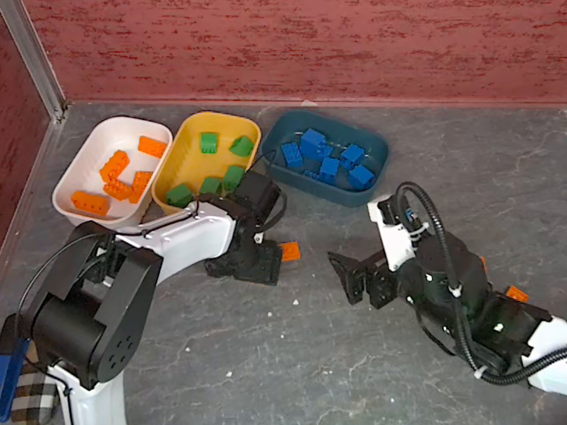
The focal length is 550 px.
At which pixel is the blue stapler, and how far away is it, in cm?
(2, 382), 82.2 cm
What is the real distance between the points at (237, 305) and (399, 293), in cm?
34.5
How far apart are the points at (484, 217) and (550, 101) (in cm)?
39.1
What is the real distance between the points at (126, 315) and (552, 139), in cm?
99.4
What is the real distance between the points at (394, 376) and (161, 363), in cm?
37.1
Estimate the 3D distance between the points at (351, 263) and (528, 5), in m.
0.670
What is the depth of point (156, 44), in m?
1.148
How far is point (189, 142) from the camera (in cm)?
114.6
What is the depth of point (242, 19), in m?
1.090
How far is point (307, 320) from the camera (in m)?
0.927
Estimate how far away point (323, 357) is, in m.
0.886
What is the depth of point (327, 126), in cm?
112.1
